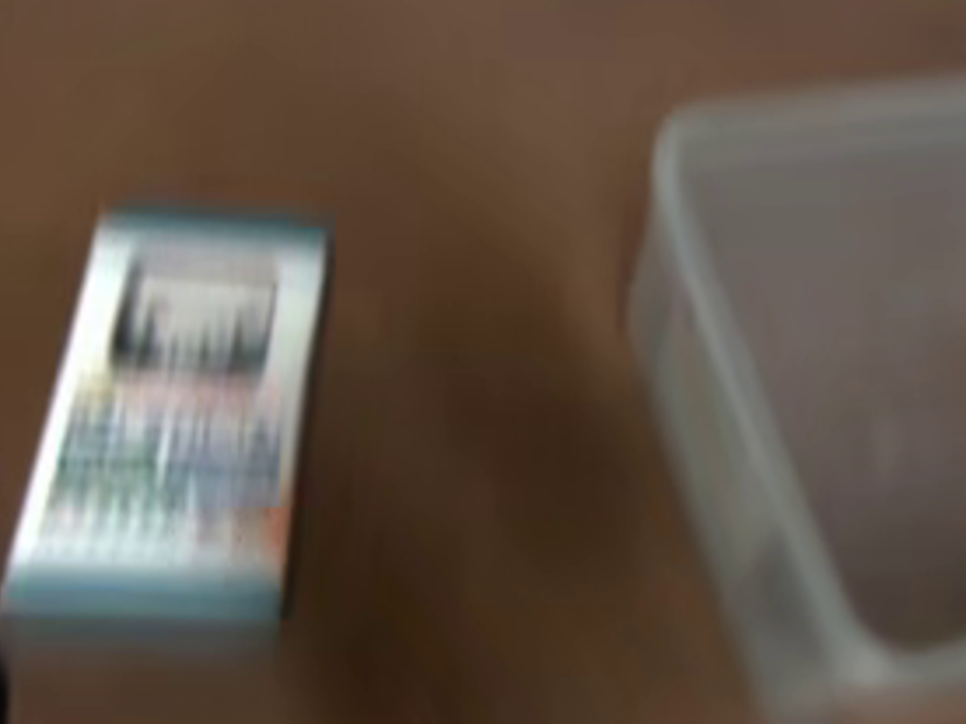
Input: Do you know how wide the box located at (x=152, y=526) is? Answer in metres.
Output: 0.075 m
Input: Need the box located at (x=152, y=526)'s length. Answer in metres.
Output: 0.138 m
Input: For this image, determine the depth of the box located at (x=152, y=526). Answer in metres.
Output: 0.334 m
